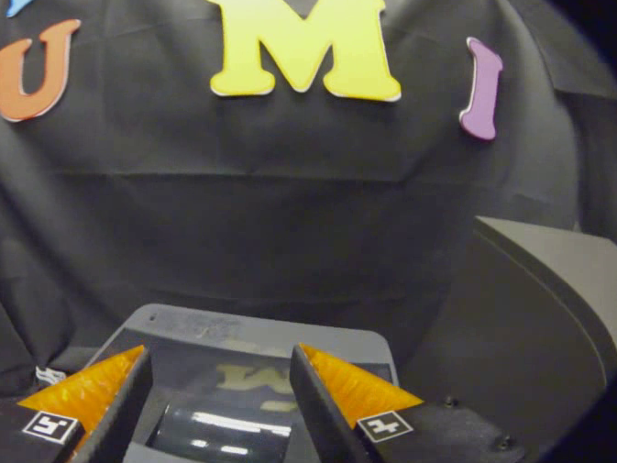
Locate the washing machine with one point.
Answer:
[225, 443]

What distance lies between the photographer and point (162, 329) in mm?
332

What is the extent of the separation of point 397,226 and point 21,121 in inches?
38.84

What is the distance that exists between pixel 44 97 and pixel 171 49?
36.0cm

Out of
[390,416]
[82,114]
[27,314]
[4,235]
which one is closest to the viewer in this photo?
[390,416]

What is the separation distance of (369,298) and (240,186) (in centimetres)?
44.4

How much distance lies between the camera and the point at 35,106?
1.379ft

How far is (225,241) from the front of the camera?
0.626m

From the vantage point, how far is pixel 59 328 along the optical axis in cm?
71.4

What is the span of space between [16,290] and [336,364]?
3.512ft

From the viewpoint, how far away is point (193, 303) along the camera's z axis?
0.697m

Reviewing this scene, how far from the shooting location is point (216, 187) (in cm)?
57.0

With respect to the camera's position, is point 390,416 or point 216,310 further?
point 216,310

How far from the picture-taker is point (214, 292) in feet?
2.241

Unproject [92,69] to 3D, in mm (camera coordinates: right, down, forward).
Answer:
(-436, -429, 420)

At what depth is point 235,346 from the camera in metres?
0.327

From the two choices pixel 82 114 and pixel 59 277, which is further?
pixel 59 277

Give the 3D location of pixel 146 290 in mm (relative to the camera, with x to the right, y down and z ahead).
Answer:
(-413, 179, 669)
